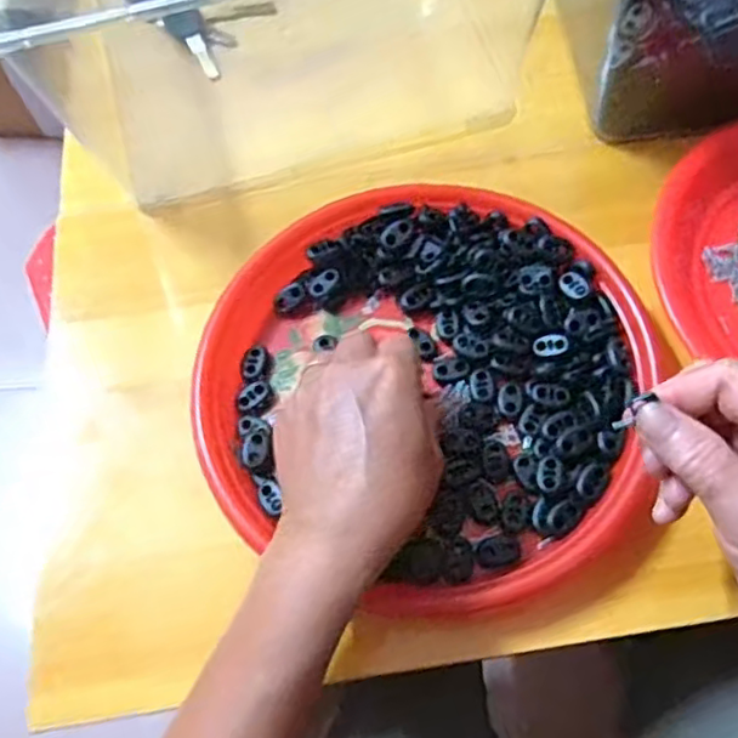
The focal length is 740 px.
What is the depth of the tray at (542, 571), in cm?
39.2
